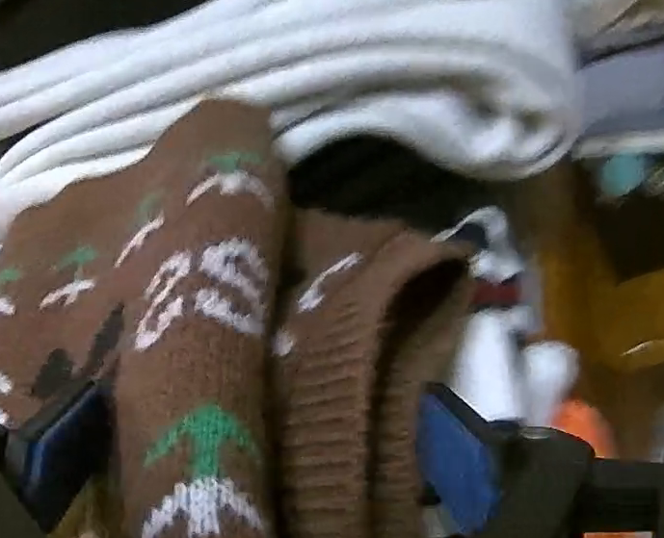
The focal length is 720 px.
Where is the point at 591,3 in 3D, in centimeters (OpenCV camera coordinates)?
(33.2, -32.7, 81.8)

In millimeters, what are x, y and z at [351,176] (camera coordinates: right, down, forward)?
(8, -36, 279)

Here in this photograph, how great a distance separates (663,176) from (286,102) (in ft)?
1.684

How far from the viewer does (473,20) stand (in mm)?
246

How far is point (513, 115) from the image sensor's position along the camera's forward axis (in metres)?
0.256

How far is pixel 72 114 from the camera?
11.15 inches

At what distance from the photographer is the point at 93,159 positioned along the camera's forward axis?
0.288 metres

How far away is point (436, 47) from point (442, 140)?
35mm

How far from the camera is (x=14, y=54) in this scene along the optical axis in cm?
30.1

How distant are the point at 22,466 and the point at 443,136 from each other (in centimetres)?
20.6

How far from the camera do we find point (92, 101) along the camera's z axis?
0.285 m

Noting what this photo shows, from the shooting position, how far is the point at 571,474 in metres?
0.083

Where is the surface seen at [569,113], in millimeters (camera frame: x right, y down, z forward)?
(90, -57, 255)

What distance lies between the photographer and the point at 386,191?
0.921 feet

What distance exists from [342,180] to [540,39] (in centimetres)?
9.4

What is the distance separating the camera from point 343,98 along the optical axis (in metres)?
0.265
